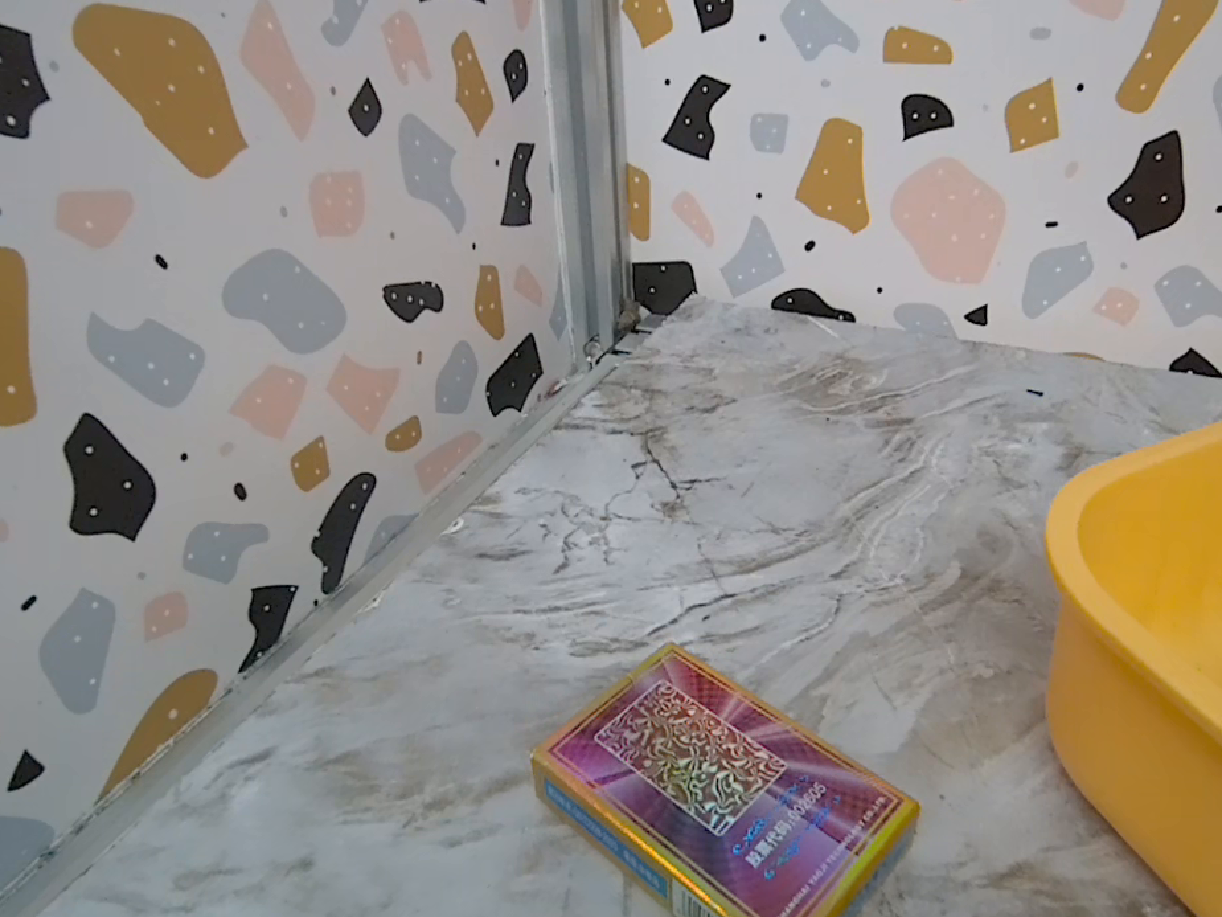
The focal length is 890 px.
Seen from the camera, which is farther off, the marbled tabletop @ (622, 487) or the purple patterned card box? the marbled tabletop
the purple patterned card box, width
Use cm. ~5.9 centimeters
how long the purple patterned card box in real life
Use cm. ~8.8 centimeters
